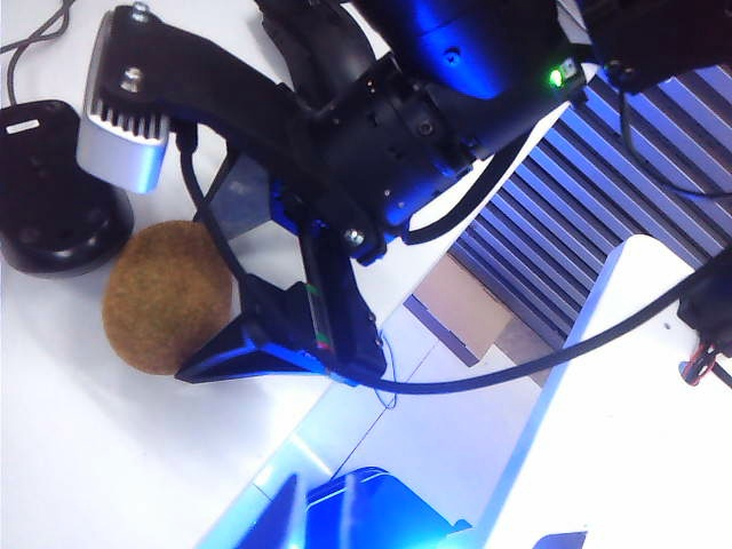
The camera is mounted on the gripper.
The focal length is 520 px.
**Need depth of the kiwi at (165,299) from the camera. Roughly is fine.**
22cm

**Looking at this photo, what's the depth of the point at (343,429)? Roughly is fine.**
105cm

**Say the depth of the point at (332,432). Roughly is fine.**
104cm

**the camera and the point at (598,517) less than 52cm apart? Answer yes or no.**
yes

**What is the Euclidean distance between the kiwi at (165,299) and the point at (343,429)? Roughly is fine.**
89cm

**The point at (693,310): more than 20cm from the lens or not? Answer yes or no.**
yes

